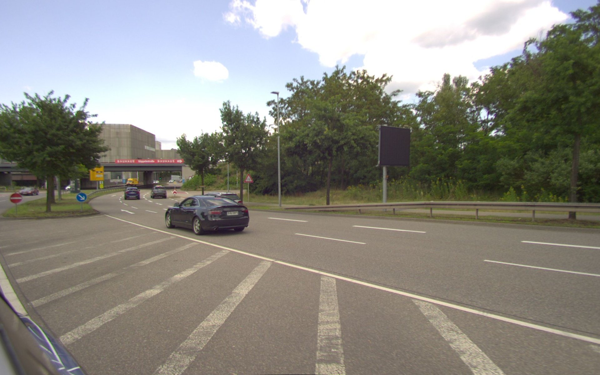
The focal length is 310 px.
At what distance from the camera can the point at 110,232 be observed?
38.1 feet

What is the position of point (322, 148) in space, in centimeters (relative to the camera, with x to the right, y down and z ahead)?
(174, -233, 1969)

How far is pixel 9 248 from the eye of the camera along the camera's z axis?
8351mm

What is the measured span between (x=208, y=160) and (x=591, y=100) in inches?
1243

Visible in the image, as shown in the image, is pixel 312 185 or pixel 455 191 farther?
pixel 312 185

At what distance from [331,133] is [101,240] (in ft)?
41.7

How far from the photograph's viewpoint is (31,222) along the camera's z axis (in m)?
16.0

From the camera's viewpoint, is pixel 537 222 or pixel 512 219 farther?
pixel 512 219

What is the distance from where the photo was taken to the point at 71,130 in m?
19.3

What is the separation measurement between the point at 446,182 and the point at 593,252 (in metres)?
16.7

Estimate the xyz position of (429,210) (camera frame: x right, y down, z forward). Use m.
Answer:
(7.73, 1.36, 17.92)

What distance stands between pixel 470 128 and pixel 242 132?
1806 cm

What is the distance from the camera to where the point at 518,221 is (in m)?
11.9

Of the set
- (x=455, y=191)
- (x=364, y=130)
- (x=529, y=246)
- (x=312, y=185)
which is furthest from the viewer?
(x=312, y=185)

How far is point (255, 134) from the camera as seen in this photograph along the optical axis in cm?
2697

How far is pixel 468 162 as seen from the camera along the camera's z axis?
21.5m

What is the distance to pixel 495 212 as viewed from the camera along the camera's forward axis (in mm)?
15875

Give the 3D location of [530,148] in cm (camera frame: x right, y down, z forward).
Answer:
(1424, -224, 1888)

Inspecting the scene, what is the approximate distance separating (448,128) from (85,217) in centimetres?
2502

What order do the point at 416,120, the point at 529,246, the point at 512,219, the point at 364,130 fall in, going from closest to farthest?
1. the point at 529,246
2. the point at 512,219
3. the point at 364,130
4. the point at 416,120

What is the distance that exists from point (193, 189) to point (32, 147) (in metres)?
57.3

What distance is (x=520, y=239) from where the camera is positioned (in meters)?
9.05

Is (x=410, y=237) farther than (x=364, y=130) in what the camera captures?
No
